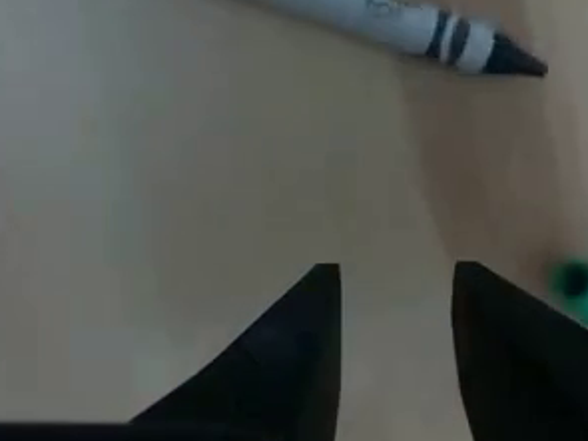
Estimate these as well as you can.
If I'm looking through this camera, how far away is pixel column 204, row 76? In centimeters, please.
about 11 cm
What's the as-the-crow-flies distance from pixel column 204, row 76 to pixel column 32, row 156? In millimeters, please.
about 32 mm
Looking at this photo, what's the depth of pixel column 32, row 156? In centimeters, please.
about 11 cm
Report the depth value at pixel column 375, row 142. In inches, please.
about 5 in
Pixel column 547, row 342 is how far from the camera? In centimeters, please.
about 7 cm
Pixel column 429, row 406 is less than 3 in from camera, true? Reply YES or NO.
NO
